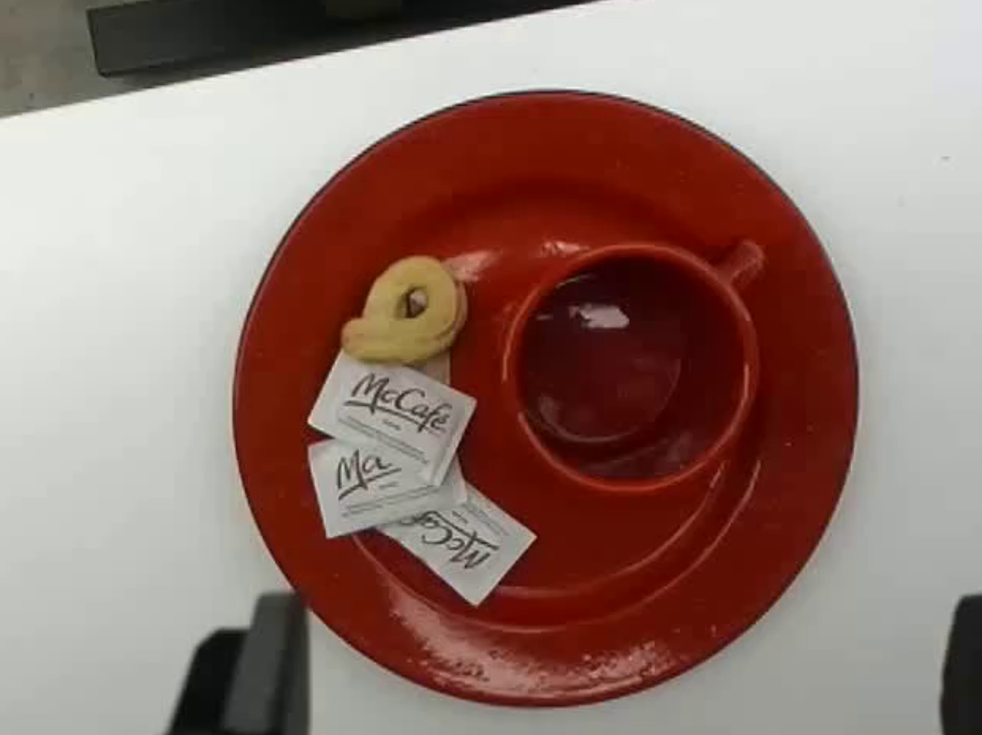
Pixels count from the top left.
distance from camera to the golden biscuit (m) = 0.49
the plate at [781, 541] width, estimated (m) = 0.26
